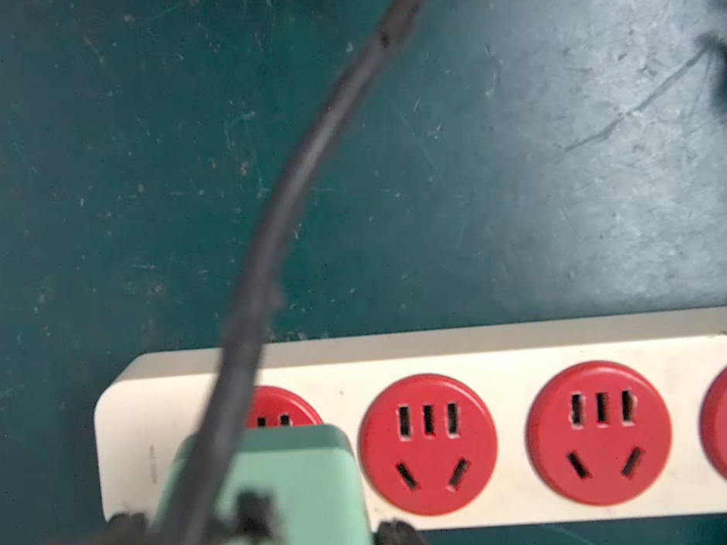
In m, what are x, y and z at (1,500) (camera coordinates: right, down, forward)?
(-0.125, 0.074, 0.162)

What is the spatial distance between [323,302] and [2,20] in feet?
0.45

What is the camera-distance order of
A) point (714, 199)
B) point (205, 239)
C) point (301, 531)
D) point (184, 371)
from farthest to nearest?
point (714, 199) > point (205, 239) > point (184, 371) > point (301, 531)

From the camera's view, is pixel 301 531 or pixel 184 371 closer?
pixel 301 531

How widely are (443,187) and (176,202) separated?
87 mm

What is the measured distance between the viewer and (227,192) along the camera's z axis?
0.541 feet

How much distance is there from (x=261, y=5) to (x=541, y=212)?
109 millimetres

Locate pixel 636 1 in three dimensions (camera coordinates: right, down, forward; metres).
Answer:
(0.082, -0.079, 0.179)

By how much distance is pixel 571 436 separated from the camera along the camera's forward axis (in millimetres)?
155

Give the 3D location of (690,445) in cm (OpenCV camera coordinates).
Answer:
(8.5, 4.3, 16.2)

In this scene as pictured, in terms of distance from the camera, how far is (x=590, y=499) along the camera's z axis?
157 mm

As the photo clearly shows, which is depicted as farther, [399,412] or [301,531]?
[399,412]

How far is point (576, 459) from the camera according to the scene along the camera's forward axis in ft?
0.52

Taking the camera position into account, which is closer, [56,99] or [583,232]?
[56,99]

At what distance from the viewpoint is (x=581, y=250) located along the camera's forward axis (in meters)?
0.18

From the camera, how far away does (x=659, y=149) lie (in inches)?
7.21

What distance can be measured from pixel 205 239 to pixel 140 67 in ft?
0.19

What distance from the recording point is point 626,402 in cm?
15.8

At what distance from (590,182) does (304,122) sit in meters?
0.09

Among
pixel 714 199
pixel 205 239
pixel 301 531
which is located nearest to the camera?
pixel 301 531

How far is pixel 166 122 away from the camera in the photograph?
160mm

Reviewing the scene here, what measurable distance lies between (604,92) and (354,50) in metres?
0.08

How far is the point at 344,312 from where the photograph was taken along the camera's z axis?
173mm
